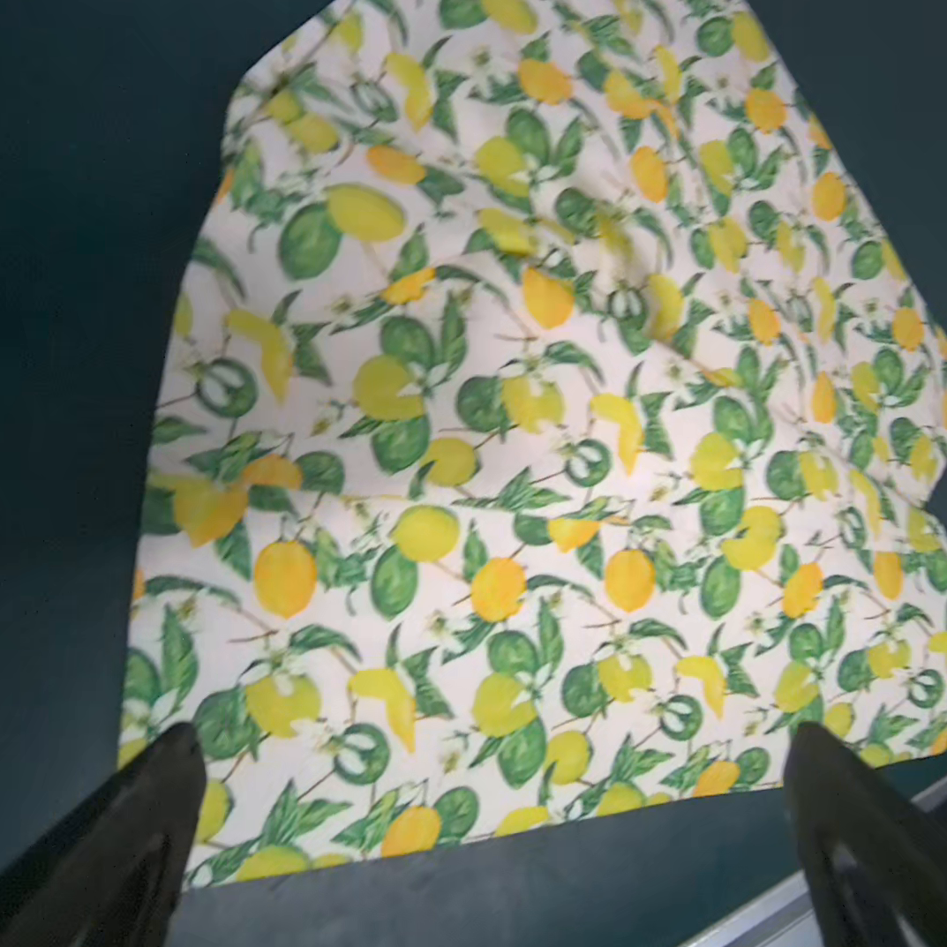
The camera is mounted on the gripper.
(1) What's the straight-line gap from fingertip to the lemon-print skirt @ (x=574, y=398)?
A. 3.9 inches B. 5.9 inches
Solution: B
